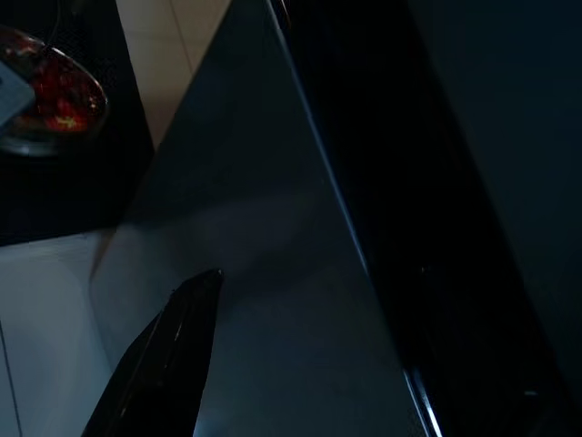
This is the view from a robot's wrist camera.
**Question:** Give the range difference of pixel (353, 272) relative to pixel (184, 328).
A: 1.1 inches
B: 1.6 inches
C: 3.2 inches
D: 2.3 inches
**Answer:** B

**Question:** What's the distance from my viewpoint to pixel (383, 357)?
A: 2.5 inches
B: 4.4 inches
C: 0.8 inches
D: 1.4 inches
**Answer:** B

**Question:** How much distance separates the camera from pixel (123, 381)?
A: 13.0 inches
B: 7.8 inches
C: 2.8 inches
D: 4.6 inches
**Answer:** C

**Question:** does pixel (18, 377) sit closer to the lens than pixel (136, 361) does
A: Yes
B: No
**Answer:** B

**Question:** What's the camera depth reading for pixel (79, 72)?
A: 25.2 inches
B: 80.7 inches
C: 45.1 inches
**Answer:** A

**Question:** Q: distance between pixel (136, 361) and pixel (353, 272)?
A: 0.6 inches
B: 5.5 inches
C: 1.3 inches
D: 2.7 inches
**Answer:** D

